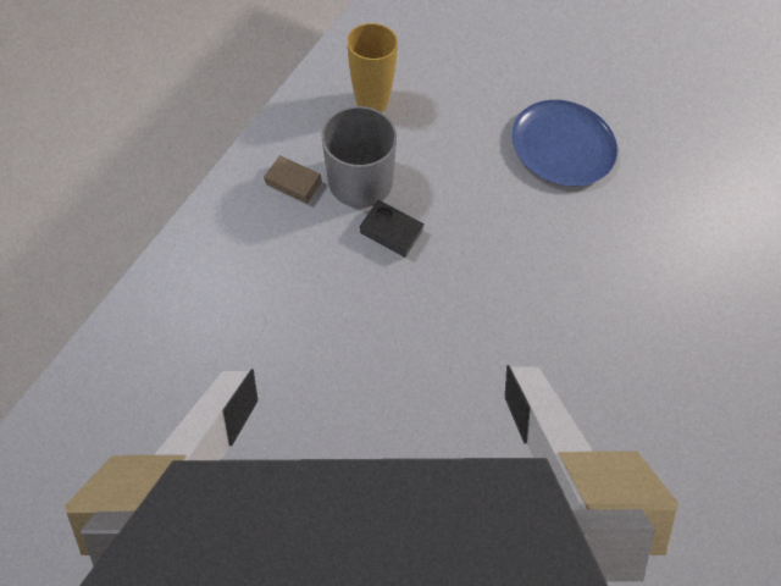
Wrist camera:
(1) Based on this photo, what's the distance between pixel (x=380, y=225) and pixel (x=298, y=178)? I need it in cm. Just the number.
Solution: 11.8
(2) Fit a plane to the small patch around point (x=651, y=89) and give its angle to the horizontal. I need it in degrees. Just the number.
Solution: 0
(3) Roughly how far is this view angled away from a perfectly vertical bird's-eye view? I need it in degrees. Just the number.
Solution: 21
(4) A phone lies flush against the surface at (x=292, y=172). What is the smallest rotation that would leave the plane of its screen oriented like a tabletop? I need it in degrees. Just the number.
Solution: 0
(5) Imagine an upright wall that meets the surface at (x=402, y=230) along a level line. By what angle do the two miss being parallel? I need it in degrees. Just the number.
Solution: 90
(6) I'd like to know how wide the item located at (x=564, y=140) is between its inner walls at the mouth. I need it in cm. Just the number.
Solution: 13.9
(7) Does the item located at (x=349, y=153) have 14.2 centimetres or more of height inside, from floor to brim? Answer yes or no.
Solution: no
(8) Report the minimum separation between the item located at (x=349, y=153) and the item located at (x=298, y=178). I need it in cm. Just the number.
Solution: 0.8
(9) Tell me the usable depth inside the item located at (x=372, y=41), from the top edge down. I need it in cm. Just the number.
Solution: 8.9
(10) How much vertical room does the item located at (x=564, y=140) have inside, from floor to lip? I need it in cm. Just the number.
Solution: 0.8
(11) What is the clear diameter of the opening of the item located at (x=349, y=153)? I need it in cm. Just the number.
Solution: 7.8
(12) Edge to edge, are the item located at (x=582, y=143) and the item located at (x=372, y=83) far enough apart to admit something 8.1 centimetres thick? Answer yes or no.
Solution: yes
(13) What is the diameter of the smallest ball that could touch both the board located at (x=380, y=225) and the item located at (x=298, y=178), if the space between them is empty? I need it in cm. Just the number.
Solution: 7.7
